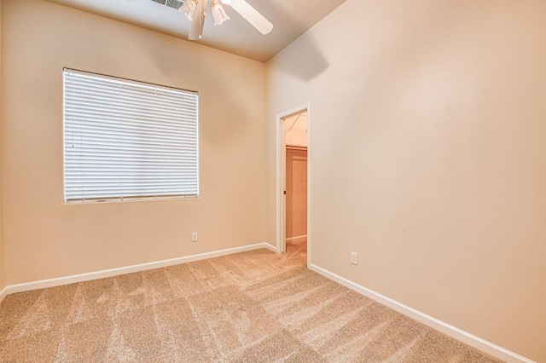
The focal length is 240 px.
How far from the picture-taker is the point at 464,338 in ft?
5.56

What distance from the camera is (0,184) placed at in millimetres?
2305

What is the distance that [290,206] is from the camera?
13.9 feet

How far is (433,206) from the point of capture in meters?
1.87

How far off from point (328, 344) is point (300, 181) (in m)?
2.93

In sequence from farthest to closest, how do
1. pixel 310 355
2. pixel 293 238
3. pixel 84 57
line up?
pixel 293 238, pixel 84 57, pixel 310 355

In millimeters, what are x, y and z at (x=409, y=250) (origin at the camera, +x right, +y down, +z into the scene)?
(1168, 593, 2029)

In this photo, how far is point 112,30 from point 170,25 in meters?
0.66

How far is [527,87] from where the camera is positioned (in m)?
1.43

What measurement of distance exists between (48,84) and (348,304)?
12.4 ft

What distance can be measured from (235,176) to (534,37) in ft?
10.6

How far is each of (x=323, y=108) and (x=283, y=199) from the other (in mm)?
1495

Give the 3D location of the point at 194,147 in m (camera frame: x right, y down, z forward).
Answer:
(-1.11, -0.48, 3.39)

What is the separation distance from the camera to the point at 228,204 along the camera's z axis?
11.9 feet

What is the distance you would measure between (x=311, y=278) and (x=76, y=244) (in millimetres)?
2686

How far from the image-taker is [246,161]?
3785mm

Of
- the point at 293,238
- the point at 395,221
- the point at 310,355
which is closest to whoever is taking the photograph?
the point at 310,355

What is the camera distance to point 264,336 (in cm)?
177

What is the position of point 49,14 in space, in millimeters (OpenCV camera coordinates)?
(-2350, -1757, 2506)

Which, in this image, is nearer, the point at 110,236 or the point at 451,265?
the point at 451,265

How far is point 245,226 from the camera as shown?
12.5ft

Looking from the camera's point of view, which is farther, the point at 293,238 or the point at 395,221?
the point at 293,238

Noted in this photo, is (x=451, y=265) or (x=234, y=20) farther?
(x=234, y=20)
